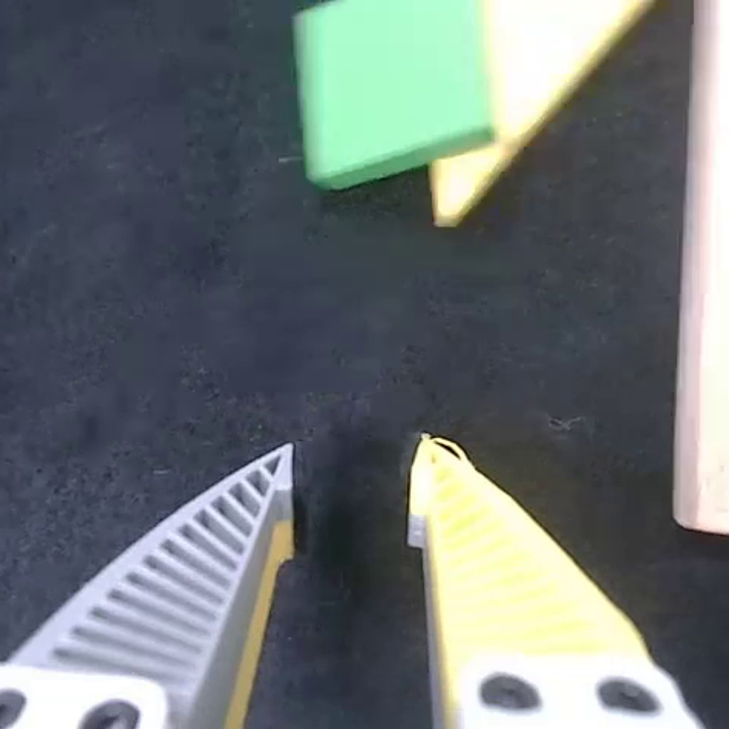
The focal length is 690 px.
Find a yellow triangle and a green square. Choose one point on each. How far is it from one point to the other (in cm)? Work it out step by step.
Yellow triangle: at (544, 45), depth ~ 15.0 cm
Green square: at (391, 72), depth ~ 14.7 cm
Difference in the image plane ~ 3.4 cm
Depth difference = 15.0 - 14.7 = 0.3 cm
Distance = sqrt(difference in the image plane**2 + depth difference**2) = sqrt(3.4**2 + 0.3**2) = 3.4 cm
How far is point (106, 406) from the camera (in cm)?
15.9
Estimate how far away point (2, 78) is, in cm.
17.0
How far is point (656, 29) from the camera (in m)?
0.150
